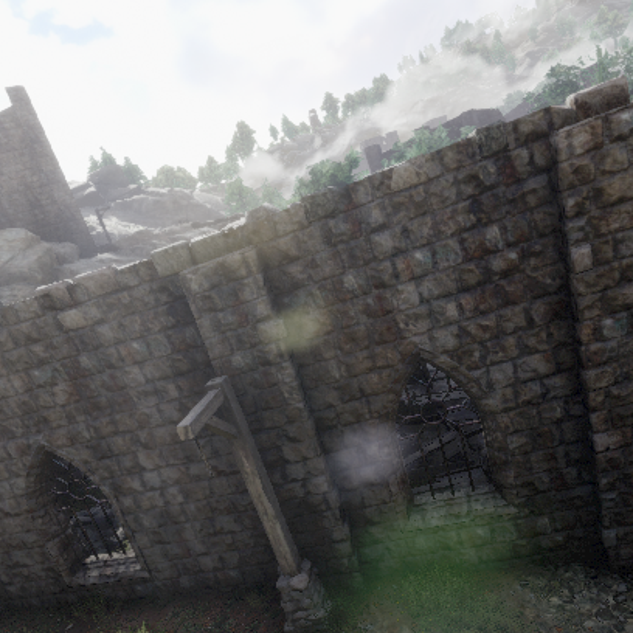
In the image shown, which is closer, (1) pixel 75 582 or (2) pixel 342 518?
(2) pixel 342 518

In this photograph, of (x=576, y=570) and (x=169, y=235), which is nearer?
(x=576, y=570)

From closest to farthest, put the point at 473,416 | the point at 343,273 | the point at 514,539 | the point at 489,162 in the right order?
the point at 489,162, the point at 343,273, the point at 514,539, the point at 473,416

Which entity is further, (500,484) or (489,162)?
(500,484)

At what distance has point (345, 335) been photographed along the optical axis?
8020 mm

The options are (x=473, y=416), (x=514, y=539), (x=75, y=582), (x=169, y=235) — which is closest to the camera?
(x=514, y=539)

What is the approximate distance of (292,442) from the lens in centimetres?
828

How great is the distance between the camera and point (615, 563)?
7.77 metres

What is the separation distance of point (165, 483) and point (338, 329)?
462cm

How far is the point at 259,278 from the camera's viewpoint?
768cm

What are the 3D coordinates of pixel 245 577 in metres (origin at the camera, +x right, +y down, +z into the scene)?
(-1.44, 5.34, 9.53)

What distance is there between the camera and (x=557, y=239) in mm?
7104

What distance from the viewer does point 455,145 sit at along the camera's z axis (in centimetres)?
707

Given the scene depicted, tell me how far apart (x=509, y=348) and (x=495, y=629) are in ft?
14.4

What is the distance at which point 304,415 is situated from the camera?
320 inches

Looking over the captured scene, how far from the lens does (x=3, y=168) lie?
40.2m

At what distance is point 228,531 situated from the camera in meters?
9.33

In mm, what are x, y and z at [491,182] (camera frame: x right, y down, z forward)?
(2411, -1801, 7090)

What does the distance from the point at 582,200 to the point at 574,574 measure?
6155 millimetres

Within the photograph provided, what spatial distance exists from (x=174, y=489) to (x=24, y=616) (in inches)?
204

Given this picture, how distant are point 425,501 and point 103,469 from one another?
623cm

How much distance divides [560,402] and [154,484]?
7.44m

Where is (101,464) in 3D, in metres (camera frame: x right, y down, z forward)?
(-4.16, 2.90, 9.42)
